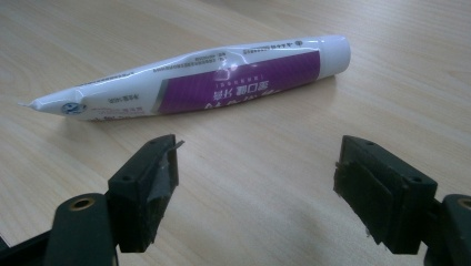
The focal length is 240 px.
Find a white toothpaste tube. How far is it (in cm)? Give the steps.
Pixel: (210, 79)
Opposite edges: (32, 108), (349, 55)
Apparent size = sqrt((349 - 32)**2 + (108 - 55)**2) = 321 px
Physical size ~ 19.2 cm
Depth = focal length * physical size / apparent size = 240 * 19.2 / 321 = 14.4 cm
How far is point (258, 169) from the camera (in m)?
0.144
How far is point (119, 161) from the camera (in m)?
0.150
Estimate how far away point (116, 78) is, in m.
0.138
